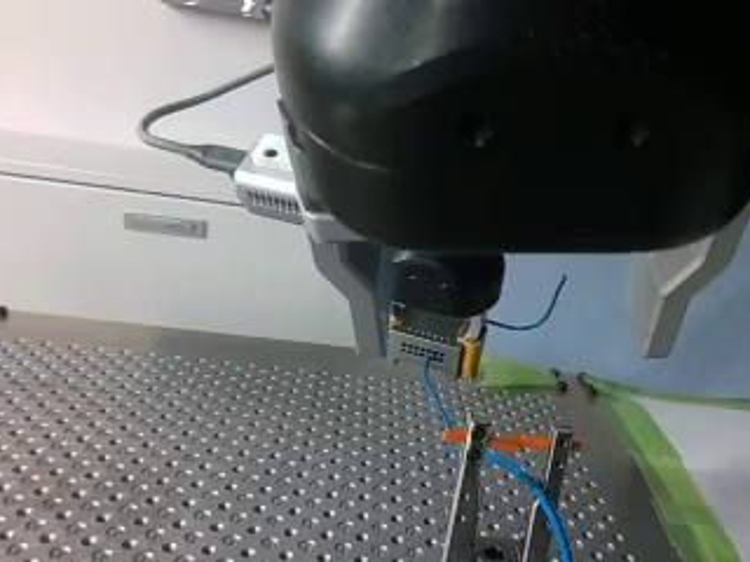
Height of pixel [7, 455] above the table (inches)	0.0
